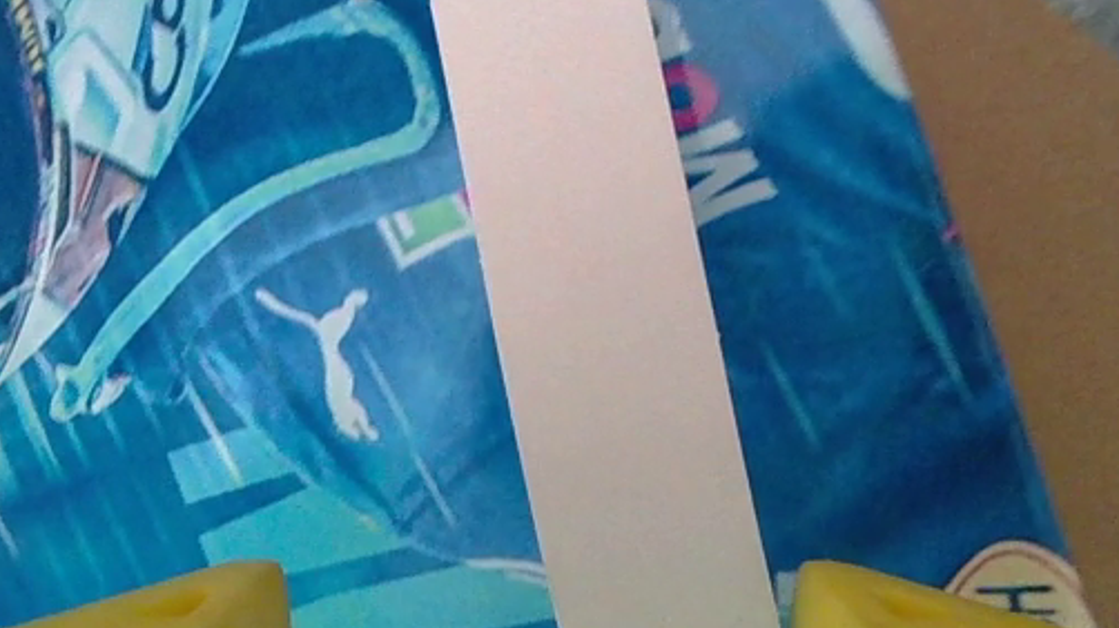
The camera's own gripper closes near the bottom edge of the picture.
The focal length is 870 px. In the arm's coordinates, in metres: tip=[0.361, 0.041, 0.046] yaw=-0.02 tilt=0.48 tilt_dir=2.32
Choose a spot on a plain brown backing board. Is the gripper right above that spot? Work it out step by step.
Plain brown backing board: at (1095, 199)
Going straight down, the gripper lands at: (589, 537)
Offset right in the image ≈ 0.056 m
Offset up in the image ≈ 0.043 m
Image right, in the arm's axes = (cos(yaw), sin(yaw)) = (cos(-0.02), sin(-0.02)) = (1.000, -0.020)
Image up, in the arm's axes = (-sin(yaw), cos(yaw)) = (0.020, 1.000)
Move = offset right · image right + offset up · image up = 0.056 · (1.000, -0.020) + 0.043 · (0.020, 1.000) = (0.057, 0.042) m
New position = tip + move = (0.361, 0.041) + (0.057, 0.042) = (0.418, 0.083) m
Length of the move = √(0.057² + 0.042²) = 0.071 m
Lined up (within 0.02 m)? 0.071 ≥ 0.02, so no
